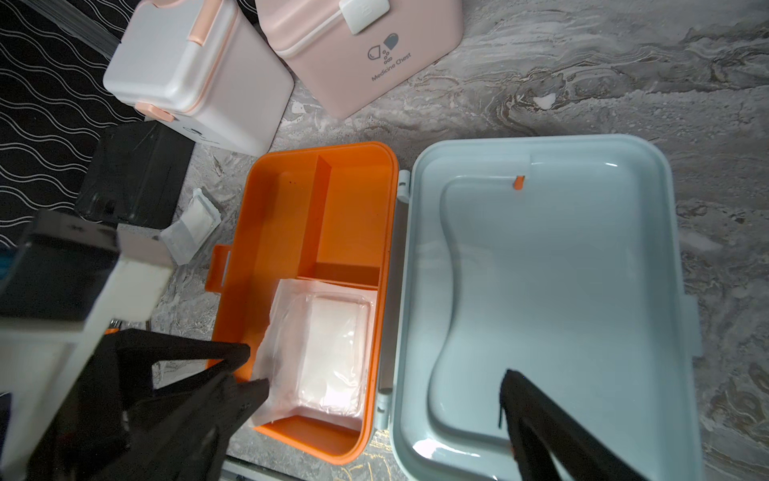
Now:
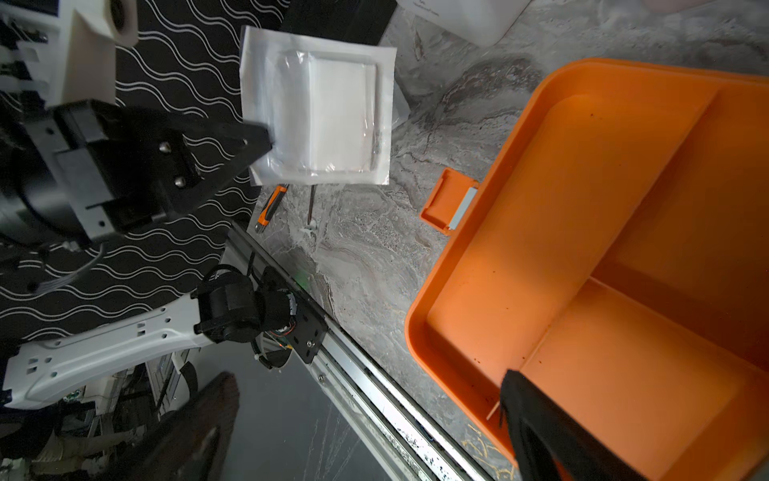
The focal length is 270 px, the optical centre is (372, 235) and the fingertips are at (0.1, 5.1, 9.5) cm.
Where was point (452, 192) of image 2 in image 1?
[221, 261]
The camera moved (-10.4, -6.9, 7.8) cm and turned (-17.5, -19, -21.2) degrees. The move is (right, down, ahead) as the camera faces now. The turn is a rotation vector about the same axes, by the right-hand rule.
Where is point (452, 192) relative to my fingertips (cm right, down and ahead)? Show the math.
Same point in image 1: (221, 261)
Lens distortion: small
With the camera's turn undone = (221, 261) rotated by (17.5, 19, 21.2) degrees = (334, 143)
Shift in x = 334 - 452 = -118 px
Pixels from centre = 334 - 372 = -38 px
Depth = (focal length * move right - pixels from centre * move ahead) / shift = (270 * (-10.4) - (-38) * 7.8) / (-118) = (-2808 - (-296.4)) / (-118) = -2511.6 / (-118) = 21.3 cm
Right of the camera ~ 6.3 cm
Down from the camera ~ -3.2 cm
From the fingertips = (right, down, depth) - fingertips = (6.3, -3.2, 21.3) - (0.1, 5.1, 9.5) = (6.2, -8.3, 11.8) cm
Would the fingertips close on that exact spot? no
